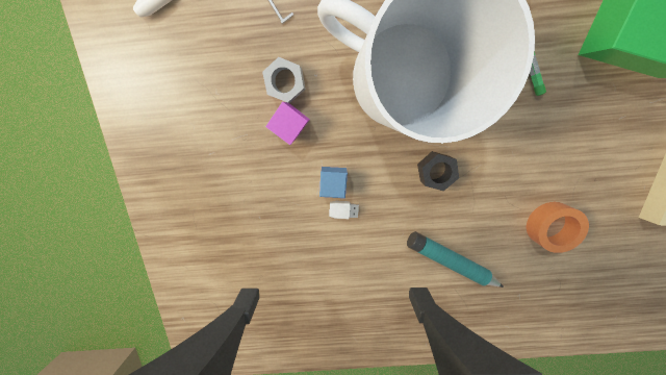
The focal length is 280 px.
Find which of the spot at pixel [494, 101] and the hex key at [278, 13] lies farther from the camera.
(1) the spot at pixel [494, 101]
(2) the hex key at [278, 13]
2

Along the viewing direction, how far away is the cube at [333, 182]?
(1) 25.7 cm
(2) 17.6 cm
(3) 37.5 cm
1

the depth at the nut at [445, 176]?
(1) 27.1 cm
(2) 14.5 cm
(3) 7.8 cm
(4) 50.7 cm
1

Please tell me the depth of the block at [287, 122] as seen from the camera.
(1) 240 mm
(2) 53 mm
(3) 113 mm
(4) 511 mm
1

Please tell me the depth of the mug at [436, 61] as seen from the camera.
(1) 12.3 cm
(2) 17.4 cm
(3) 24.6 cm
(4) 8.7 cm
3

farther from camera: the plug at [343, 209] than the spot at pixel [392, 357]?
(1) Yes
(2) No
2

